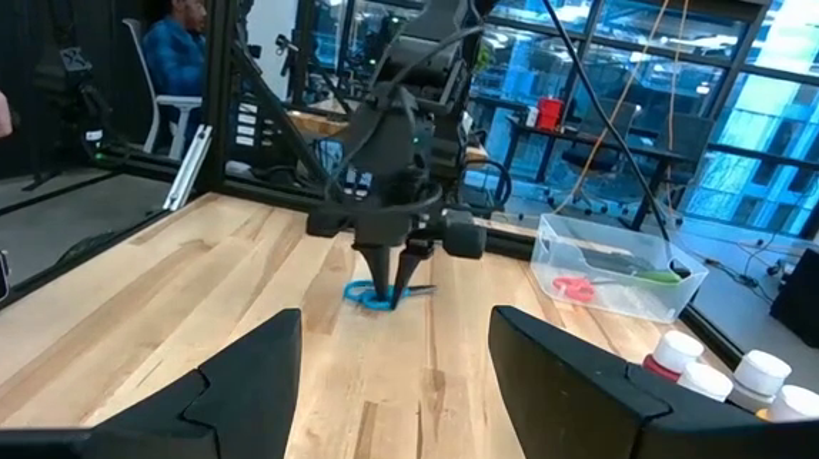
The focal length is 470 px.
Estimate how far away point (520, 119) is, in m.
3.604
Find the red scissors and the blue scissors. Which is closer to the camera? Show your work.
Red scissors: at (575, 287), depth ≈ 61.3 cm
Blue scissors: at (360, 290), depth ≈ 54.3 cm
Depths: 54.3 < 61.3
Closer to the camera: blue scissors
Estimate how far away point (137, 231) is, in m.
0.579
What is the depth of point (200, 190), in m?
0.750
